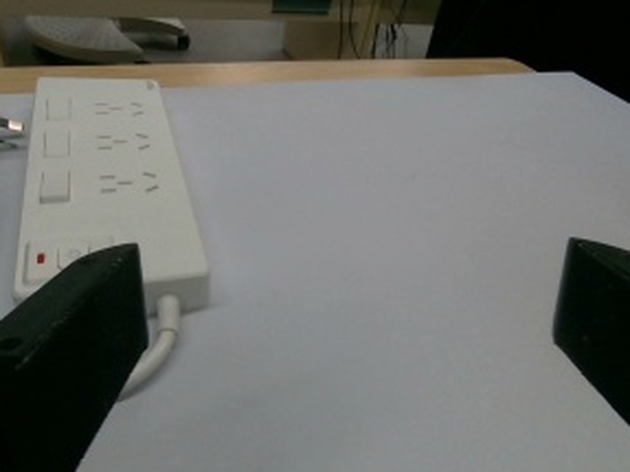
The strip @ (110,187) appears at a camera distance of 26.3 centimeters.
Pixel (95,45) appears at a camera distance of 164.5 centimeters.
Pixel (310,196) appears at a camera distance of 33.8 centimeters.
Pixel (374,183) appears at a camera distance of 36.7 centimeters.
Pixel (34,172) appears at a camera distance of 26.1 centimeters.
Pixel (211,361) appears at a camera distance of 22.3 centimeters.
